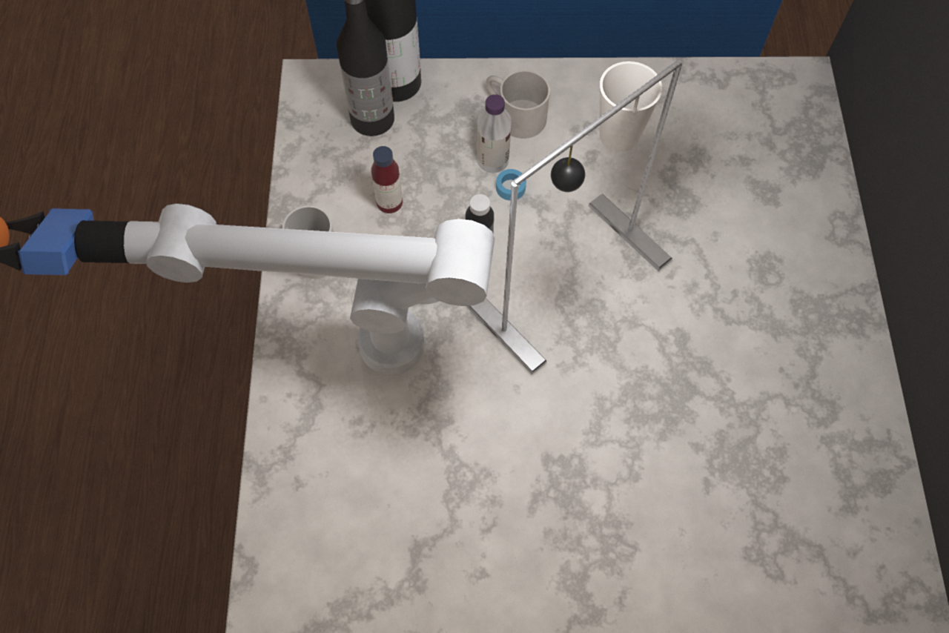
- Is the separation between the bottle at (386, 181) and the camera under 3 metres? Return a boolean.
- True
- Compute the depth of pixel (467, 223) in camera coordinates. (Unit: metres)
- Around 1.16 metres.
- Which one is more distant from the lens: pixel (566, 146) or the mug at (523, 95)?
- The mug at (523, 95).
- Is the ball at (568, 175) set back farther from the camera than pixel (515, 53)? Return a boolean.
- False
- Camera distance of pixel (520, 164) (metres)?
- Around 1.59 metres.
